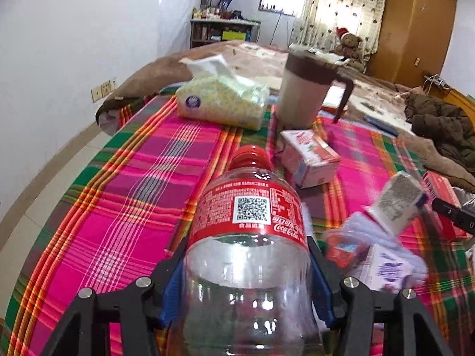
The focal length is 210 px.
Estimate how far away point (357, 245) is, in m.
0.15
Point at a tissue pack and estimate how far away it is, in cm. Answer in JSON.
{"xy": [220, 101], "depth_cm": 28.1}
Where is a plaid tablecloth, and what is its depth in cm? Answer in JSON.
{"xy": [129, 190], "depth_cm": 19.4}
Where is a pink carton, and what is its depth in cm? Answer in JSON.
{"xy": [310, 157], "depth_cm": 22.7}
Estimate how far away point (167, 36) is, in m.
1.44
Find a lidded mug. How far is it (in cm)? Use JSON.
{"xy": [306, 90], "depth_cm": 28.9}
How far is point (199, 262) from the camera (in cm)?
8.2
